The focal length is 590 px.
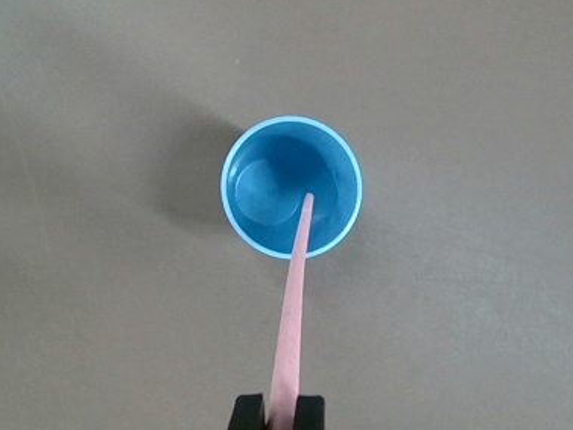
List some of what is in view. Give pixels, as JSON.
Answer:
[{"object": "chopstick", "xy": [292, 304]}]

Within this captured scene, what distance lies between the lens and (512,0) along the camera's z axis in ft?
1.469

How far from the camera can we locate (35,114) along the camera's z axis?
0.395m

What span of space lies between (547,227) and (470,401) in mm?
152

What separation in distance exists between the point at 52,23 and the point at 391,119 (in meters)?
0.242

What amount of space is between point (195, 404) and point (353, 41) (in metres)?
0.284

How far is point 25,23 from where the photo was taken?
1.287ft

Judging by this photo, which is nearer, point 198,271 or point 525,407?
point 198,271

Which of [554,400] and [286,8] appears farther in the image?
[554,400]

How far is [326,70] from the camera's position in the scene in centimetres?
42.5

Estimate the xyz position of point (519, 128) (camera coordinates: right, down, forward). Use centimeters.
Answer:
(18.3, -6.8, 45.2)

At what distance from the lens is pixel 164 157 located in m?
0.408

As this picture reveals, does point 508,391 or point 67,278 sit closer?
point 67,278

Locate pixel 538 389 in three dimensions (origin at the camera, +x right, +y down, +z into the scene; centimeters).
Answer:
(20.4, 14.1, 46.2)

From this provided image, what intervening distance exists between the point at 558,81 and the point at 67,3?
0.369 meters

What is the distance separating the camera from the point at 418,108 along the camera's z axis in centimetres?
43.8

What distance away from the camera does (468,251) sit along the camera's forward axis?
448 millimetres

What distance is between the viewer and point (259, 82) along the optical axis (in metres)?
0.417
